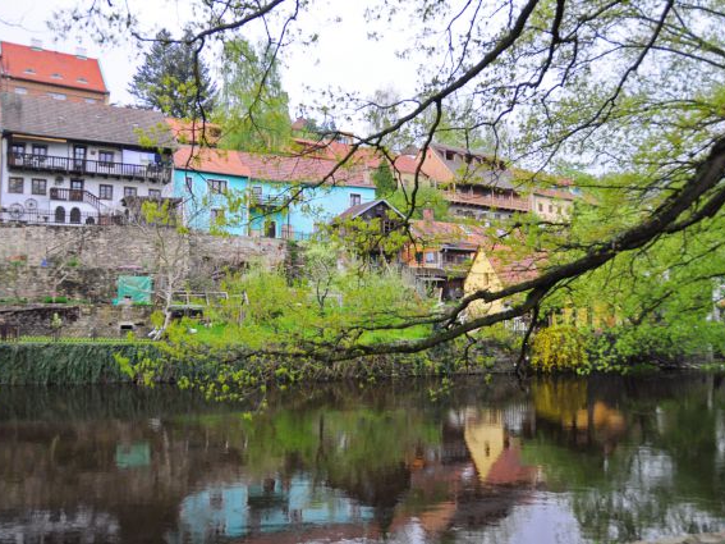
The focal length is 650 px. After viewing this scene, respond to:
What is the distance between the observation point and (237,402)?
2038 centimetres

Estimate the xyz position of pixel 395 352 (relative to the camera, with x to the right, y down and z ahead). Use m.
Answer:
(0.29, 0.70, 5.61)

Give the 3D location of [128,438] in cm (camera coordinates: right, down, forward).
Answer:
(-545, 387, 1500)

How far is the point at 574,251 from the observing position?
24.1 feet

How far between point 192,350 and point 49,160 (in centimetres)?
3000

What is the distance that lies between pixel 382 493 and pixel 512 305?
254 inches

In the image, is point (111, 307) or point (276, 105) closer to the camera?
point (276, 105)

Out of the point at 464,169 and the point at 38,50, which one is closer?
the point at 464,169

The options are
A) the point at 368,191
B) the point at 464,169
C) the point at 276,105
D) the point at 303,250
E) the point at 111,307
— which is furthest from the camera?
the point at 368,191

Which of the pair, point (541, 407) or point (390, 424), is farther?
point (541, 407)

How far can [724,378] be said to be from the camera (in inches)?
1136

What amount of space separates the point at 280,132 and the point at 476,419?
14.2m

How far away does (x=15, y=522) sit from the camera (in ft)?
30.4

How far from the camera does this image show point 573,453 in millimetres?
14423

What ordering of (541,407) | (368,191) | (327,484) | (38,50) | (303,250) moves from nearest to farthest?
(327,484), (541,407), (303,250), (368,191), (38,50)

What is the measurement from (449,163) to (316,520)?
41.5 metres

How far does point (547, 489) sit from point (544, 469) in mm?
1565

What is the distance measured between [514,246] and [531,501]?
6.20 metres

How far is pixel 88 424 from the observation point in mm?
16398

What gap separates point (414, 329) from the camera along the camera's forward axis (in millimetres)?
29445

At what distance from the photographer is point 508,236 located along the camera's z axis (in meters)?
6.40

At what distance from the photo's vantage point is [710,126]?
275 inches

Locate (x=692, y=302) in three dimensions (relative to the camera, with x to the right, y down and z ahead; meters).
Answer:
(5.79, 0.54, 11.45)
